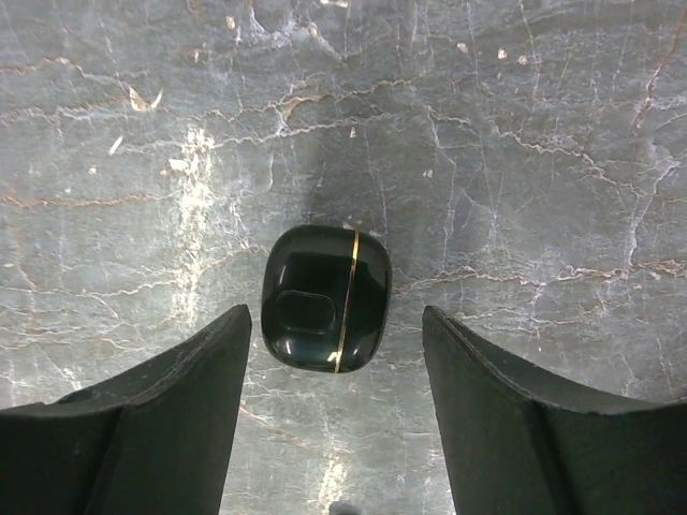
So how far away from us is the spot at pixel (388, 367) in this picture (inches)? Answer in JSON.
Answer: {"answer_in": 7}
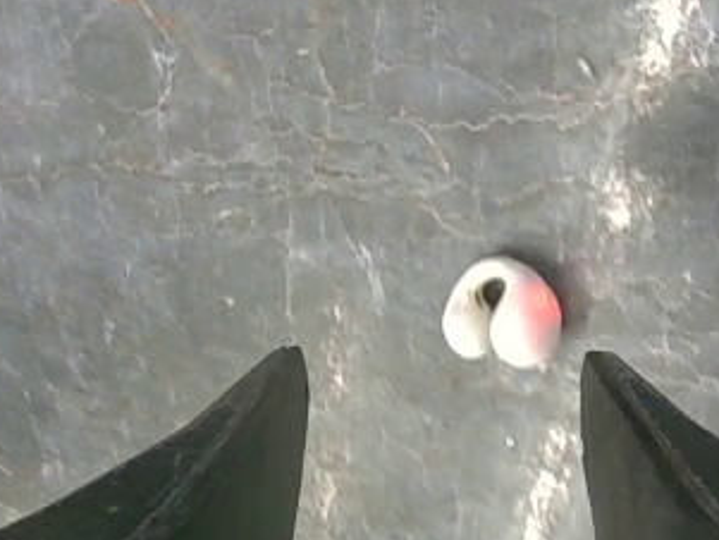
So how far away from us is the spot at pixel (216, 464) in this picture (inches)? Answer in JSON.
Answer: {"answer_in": 4}
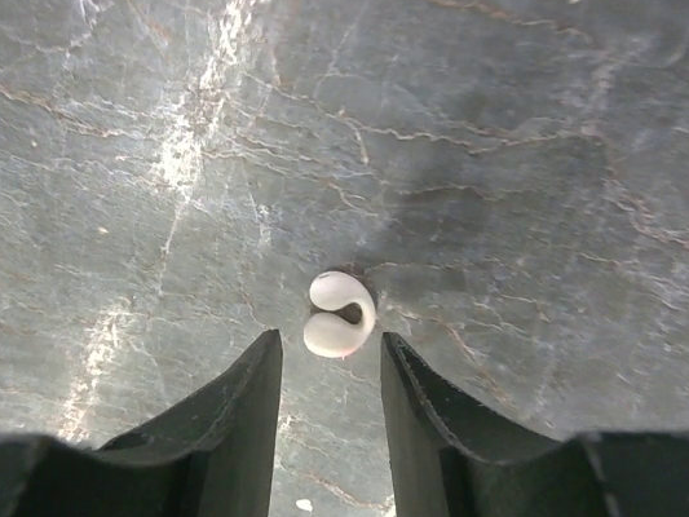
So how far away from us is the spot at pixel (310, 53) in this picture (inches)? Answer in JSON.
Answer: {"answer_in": 6}
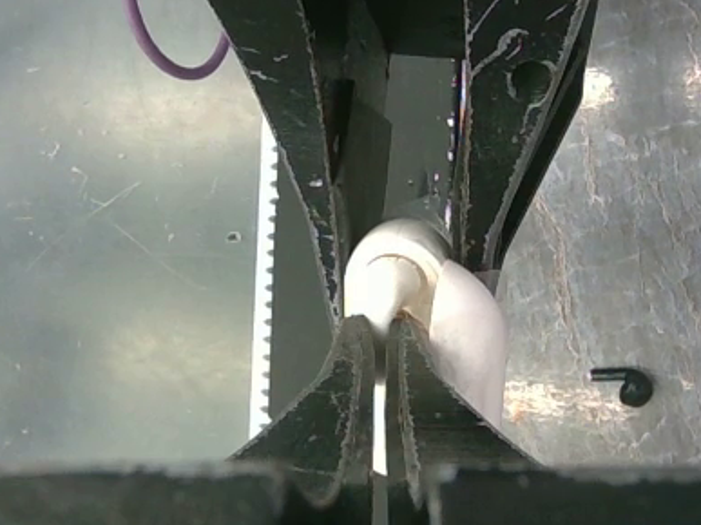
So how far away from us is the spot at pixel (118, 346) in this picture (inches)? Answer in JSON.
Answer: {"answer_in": 20}
